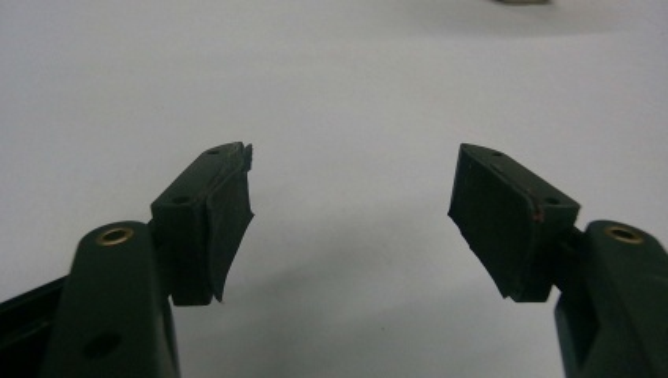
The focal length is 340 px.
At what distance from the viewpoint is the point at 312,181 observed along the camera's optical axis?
0.147 meters

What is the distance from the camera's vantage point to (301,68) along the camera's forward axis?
19.5 centimetres

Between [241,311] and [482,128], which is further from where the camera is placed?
[482,128]

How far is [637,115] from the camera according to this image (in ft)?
0.717

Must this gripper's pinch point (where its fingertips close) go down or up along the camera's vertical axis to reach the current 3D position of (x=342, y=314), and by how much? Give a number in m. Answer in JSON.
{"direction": "down", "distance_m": 0.047}

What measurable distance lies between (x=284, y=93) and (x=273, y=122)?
0.074 feet

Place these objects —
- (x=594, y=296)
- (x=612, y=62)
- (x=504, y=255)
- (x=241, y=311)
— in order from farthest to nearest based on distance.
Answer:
1. (x=612, y=62)
2. (x=241, y=311)
3. (x=504, y=255)
4. (x=594, y=296)

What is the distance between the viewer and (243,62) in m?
0.190

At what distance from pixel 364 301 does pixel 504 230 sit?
0.179 feet

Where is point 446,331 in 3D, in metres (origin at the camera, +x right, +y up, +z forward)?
(0.038, -0.049, 0.117)

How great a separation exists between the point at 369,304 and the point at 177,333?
0.062 meters

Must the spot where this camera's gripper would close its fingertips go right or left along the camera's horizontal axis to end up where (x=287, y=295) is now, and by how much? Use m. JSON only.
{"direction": "left", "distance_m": 0.021}

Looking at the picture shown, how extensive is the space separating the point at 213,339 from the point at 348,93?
0.447 ft

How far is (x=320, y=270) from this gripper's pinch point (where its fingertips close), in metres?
0.038

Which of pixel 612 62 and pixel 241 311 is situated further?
pixel 612 62

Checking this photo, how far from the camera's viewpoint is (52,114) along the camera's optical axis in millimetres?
148

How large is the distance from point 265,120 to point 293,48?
0.067 metres

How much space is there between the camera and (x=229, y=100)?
16.9 centimetres

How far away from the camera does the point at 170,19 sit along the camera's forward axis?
205mm

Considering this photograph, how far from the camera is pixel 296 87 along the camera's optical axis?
0.184 m

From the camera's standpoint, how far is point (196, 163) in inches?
3.73

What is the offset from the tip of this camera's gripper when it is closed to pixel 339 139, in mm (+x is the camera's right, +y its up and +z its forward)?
(-2, 19, 57)

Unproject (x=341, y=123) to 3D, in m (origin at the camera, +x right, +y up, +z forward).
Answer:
(0.003, 0.033, 0.172)

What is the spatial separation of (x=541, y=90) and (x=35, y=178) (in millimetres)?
269

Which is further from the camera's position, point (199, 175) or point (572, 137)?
point (572, 137)

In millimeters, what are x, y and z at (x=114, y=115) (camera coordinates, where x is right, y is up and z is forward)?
(-99, 33, 152)

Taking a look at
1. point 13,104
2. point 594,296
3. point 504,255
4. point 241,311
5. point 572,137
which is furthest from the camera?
point 572,137
